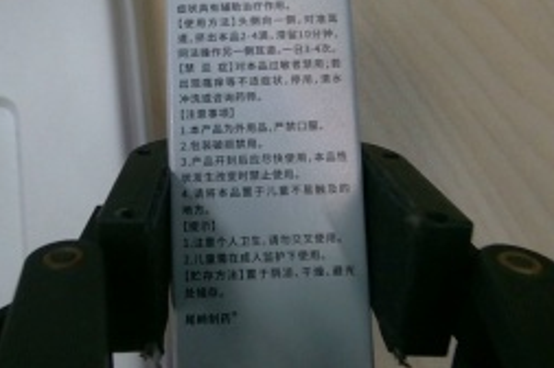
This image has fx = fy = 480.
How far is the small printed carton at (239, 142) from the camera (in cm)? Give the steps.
Real span ≈ 3.4 cm
Opposite edges: (169, 144), (358, 140)
Span in the image = √((358 − 169)² + (144 − 140)²) = 189 px
Depth = focal length × real span / span in the image = 480 × 3.4 / 189 = 8.6 cm
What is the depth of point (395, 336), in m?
0.07
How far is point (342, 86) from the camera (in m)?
0.09
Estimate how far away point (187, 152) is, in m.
0.09
